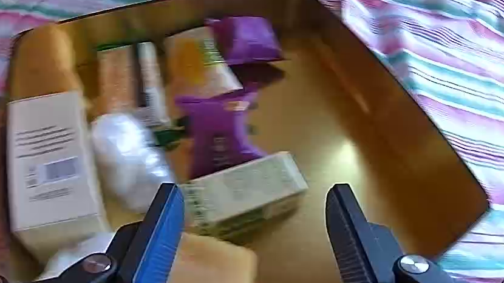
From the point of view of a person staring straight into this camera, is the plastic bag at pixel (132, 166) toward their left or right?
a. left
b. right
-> b
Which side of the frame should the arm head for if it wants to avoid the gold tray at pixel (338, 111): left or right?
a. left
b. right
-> a
